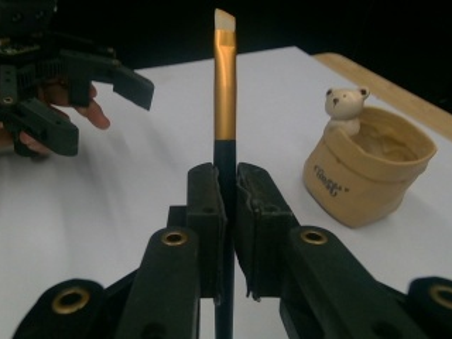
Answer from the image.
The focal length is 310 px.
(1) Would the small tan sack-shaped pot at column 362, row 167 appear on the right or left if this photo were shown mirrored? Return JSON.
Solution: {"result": "left"}
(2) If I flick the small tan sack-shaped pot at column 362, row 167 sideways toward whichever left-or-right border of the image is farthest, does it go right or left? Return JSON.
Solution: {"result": "left"}
